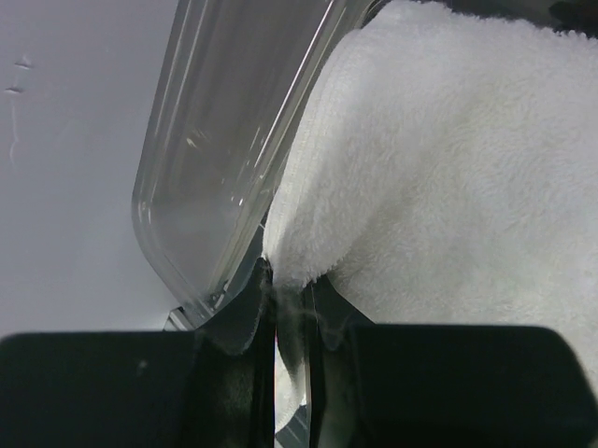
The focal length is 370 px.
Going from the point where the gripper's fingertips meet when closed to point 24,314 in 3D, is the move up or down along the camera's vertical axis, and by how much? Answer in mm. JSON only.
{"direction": "down", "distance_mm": 53}

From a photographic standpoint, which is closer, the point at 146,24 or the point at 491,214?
the point at 491,214

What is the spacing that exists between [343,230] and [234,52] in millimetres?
170

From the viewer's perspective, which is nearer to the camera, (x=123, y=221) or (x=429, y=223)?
(x=429, y=223)

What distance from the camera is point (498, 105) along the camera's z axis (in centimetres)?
14.3

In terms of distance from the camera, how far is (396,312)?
0.477 ft

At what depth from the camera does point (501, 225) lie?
0.479 ft

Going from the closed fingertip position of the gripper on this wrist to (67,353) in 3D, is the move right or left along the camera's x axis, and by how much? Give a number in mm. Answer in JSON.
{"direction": "left", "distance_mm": 18}

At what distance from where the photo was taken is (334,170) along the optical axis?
0.417 feet

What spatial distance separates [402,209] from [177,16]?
0.584 ft

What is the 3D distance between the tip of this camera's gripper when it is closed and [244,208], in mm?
191

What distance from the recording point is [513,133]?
0.143 meters

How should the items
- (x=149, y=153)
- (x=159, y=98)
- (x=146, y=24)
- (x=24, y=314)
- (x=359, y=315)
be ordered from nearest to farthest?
(x=359, y=315) < (x=146, y=24) < (x=159, y=98) < (x=149, y=153) < (x=24, y=314)

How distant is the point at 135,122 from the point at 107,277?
0.541 feet

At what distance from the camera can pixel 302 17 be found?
0.815ft

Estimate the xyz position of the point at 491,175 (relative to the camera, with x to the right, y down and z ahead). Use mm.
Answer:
(76, -20, 144)

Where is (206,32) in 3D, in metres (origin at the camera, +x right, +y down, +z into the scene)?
(-0.057, -0.117, 0.219)

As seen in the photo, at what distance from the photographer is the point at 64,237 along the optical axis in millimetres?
272

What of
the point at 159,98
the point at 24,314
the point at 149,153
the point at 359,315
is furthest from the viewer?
the point at 24,314

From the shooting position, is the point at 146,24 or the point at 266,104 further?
the point at 266,104

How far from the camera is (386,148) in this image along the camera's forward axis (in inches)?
5.30

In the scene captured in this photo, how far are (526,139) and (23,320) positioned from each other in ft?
1.213

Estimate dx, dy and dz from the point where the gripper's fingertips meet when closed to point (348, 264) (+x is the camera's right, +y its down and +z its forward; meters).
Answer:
(0.022, -0.003, -0.008)

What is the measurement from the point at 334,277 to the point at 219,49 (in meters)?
0.172

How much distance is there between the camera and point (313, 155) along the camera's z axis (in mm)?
126

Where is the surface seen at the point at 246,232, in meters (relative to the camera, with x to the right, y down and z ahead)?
(-0.051, 0.006, 0.351)

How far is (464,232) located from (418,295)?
31 millimetres
